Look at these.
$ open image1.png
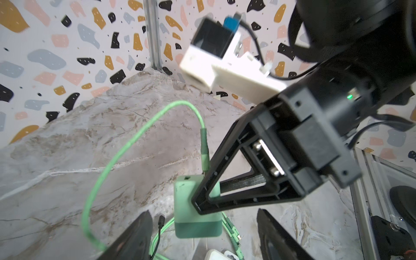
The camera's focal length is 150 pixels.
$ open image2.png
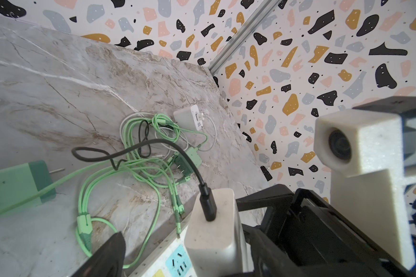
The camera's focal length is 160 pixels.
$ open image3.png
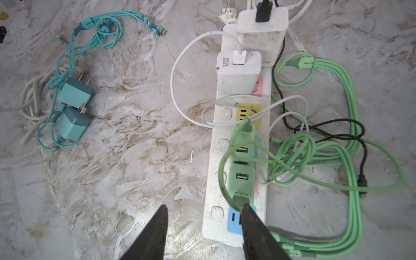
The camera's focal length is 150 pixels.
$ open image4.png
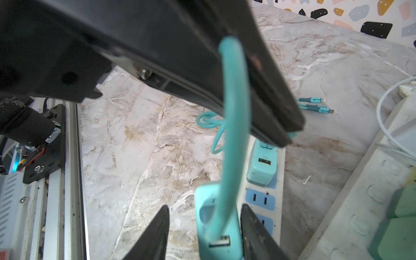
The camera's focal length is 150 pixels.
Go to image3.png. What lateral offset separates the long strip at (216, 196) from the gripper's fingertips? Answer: Right: 0.014 m
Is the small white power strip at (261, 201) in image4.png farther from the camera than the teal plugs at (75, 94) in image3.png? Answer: No
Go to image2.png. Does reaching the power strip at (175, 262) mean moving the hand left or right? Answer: Left
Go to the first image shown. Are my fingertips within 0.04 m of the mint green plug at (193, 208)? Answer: Yes
